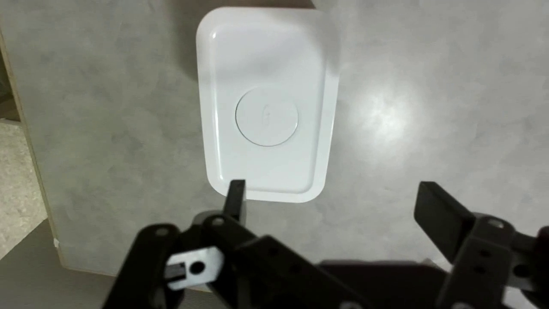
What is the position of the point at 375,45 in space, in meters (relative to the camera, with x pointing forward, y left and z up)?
(0.372, -0.117, 0.131)

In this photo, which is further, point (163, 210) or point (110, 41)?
point (163, 210)

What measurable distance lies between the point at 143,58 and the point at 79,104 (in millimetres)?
126

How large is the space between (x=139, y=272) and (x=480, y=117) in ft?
1.432

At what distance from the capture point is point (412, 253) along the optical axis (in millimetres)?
517

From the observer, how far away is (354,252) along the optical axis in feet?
1.732

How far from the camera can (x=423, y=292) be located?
8.5 centimetres

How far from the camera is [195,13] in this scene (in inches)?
14.66

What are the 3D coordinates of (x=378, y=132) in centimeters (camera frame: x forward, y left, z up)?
(42.2, -13.8, 3.1)

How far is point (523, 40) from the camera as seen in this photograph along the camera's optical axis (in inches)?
13.88

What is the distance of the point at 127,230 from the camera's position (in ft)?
1.829

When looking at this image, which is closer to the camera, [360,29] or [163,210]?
[360,29]

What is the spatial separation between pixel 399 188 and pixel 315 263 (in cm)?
20.1

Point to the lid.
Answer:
(266, 107)

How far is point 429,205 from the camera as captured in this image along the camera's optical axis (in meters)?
0.147

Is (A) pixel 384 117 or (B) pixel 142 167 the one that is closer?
(A) pixel 384 117

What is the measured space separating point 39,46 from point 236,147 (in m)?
0.287

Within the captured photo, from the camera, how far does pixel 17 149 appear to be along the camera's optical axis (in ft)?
4.076
